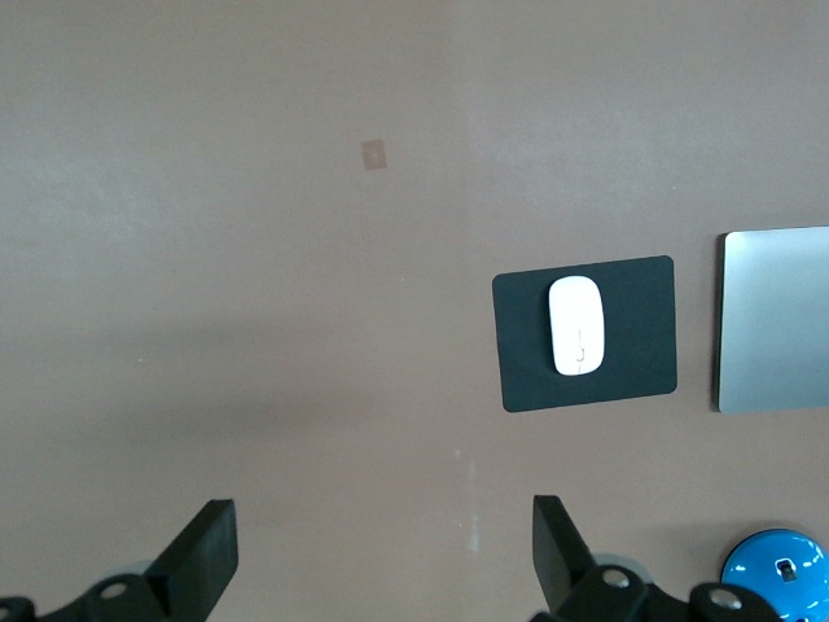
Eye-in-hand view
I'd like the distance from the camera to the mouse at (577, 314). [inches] 21.8 in
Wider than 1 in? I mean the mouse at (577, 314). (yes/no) yes
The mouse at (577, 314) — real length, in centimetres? 11.1 cm
